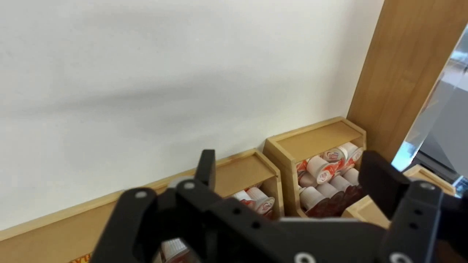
* **gripper opening for the coffee pod at <320, 168>:** 38 mm
* **depth at the coffee pod at <320, 168>:** 359 mm
